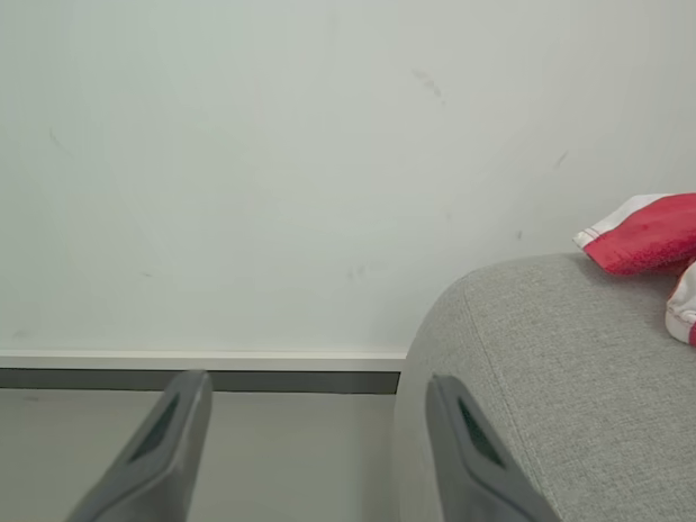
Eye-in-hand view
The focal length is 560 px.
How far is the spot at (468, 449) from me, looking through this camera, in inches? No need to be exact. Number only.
3

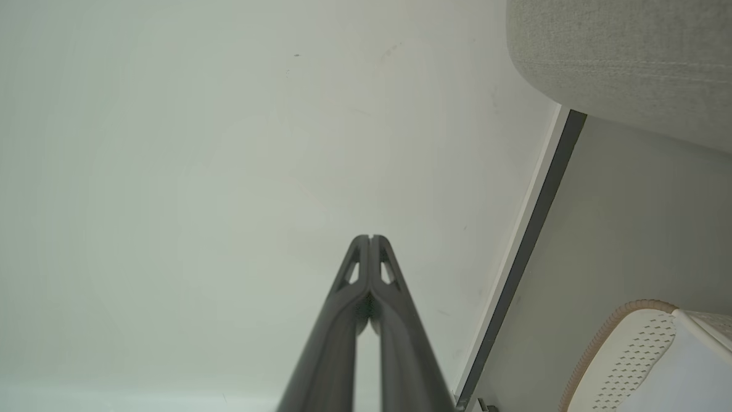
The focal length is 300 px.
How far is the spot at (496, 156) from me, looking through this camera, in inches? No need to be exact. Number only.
26

